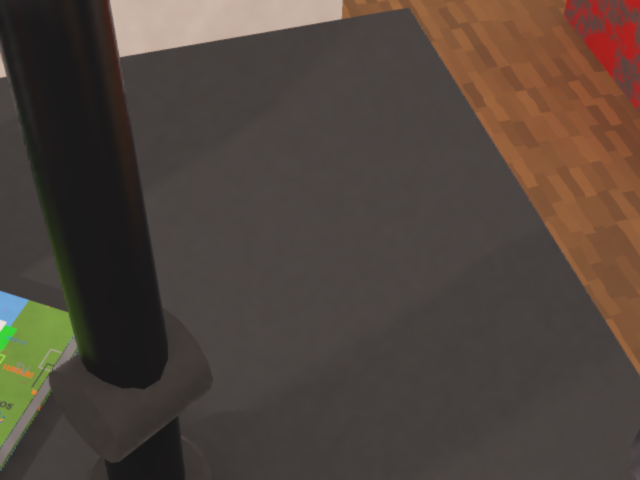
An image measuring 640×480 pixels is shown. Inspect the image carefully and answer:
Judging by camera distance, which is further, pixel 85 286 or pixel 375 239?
pixel 375 239

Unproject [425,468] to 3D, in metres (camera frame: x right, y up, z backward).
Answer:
(0.064, -0.138, -0.674)

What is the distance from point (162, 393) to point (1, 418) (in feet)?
0.591

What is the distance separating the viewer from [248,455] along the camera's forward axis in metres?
0.677

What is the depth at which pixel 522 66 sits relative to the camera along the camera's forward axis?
2217mm

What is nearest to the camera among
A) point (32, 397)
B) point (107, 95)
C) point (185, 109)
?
point (107, 95)

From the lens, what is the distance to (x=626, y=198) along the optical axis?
1.971m

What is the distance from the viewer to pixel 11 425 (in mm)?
666

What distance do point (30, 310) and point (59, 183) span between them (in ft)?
1.023

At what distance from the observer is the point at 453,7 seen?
7.693 ft

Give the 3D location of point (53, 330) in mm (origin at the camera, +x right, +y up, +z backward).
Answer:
(-171, -58, -715)

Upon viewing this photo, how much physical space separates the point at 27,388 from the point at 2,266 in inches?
4.82

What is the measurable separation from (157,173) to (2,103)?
0.498 feet

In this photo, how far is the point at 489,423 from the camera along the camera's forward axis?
698 millimetres

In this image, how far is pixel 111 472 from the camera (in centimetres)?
59.1

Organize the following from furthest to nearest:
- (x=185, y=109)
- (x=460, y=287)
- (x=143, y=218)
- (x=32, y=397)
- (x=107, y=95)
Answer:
(x=185, y=109) → (x=460, y=287) → (x=32, y=397) → (x=143, y=218) → (x=107, y=95)

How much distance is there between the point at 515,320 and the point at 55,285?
315 mm

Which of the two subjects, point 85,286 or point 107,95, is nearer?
point 107,95

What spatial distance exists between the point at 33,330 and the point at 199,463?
158 millimetres

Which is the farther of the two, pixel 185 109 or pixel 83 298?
pixel 185 109

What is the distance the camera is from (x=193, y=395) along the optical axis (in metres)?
0.552

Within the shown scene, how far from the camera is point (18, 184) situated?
829mm

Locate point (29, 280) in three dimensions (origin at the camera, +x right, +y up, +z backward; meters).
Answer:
(-0.200, -0.028, -0.766)
